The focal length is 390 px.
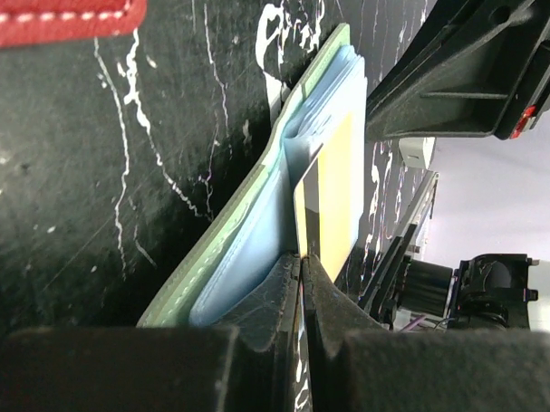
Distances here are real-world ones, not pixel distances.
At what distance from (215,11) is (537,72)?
164 millimetres

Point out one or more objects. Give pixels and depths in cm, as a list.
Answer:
- card (334, 192): 15.8 cm

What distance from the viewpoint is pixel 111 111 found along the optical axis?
0.268 feet

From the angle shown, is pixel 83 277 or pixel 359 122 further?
pixel 359 122

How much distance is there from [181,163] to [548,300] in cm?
41.9

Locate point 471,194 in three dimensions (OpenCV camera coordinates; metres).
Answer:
(0.346, -0.021, 0.661)

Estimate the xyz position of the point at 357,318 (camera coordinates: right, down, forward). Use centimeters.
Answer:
(1.8, 2.4, 8.2)

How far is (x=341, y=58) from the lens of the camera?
0.168 m

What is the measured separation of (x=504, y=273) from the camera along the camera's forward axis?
40.7 centimetres

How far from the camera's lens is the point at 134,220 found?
0.092m

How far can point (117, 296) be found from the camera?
0.300ft

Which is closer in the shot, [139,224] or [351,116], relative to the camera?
[139,224]

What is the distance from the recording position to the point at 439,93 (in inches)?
7.41

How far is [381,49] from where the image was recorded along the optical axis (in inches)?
9.64

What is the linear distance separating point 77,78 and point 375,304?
14.25 inches

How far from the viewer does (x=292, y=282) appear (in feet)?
0.361

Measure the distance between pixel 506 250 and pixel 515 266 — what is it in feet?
0.999

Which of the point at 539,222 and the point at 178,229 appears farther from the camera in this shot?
the point at 539,222
